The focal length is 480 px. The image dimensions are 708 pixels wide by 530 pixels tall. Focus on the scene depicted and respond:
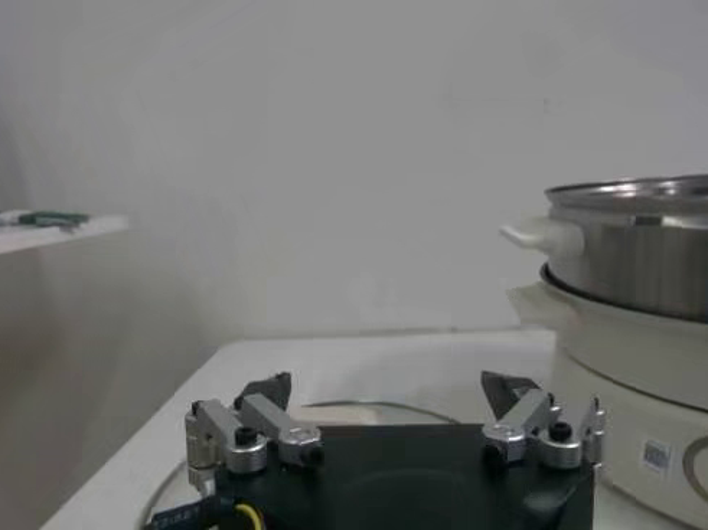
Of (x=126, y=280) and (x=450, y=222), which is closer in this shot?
(x=450, y=222)

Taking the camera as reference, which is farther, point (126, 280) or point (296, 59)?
point (126, 280)

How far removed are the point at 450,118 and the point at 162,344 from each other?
1.863 ft

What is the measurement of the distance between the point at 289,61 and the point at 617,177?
48.4 centimetres

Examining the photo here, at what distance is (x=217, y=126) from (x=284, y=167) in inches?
4.54

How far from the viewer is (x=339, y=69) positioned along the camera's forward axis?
66.3cm

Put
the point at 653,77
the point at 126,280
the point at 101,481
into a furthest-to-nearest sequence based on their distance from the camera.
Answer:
the point at 126,280 > the point at 653,77 > the point at 101,481

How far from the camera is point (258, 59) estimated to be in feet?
2.203

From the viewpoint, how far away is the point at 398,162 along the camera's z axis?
0.679 metres

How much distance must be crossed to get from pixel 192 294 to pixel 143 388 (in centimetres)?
19.1

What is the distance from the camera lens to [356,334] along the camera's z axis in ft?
2.415

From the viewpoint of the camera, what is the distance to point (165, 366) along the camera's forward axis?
0.781m

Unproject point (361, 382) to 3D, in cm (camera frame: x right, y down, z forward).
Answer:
(0.9, 14.1, 56.8)

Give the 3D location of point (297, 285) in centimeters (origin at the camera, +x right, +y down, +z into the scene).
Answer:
(-8.5, 3.2, 73.1)

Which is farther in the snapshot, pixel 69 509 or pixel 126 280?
pixel 126 280

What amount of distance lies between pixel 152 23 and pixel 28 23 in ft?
0.618

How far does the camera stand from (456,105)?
0.655 m

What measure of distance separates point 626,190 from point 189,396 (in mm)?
522

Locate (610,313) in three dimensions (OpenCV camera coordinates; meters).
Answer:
(0.166, 0.031, 0.303)

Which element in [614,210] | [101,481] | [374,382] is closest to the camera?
[614,210]

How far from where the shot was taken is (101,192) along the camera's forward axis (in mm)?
734

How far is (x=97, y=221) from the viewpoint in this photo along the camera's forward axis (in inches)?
22.16

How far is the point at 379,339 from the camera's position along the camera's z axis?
0.714 meters
